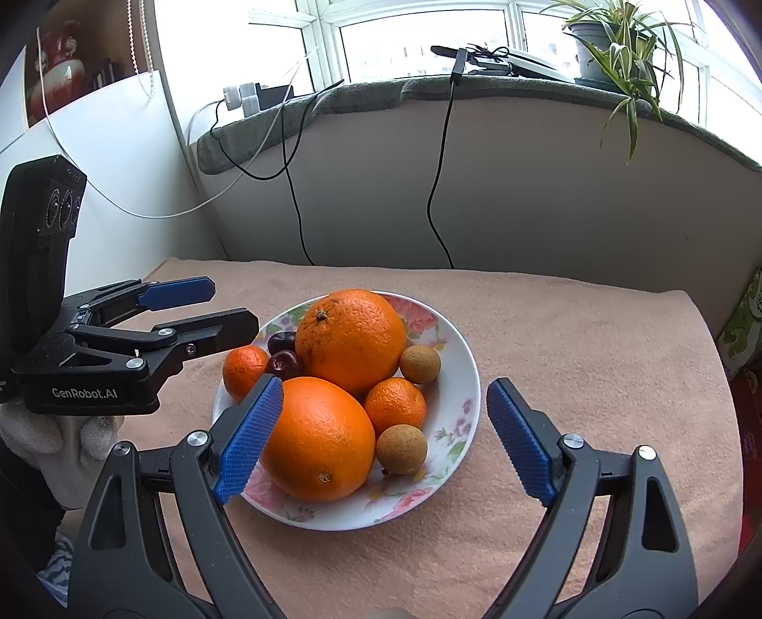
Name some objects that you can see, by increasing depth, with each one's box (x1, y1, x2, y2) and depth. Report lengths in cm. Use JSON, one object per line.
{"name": "large orange fruit", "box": [260, 377, 376, 502], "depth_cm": 11.2}
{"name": "brown longan fruit", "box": [376, 424, 428, 475], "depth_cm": 12.8}
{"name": "large orange fruit", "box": [364, 377, 427, 436], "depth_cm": 15.5}
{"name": "floral white plate", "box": [212, 292, 481, 530], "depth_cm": 16.4}
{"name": "large orange fruit", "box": [295, 289, 407, 396], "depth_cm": 16.6}
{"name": "large orange fruit", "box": [222, 344, 269, 402], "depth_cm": 16.6}
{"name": "dark red grape", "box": [265, 350, 303, 381], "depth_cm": 16.7}
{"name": "brown longan fruit", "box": [400, 345, 441, 384], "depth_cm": 17.0}
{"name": "dark red grape", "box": [268, 331, 296, 355], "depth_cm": 20.2}

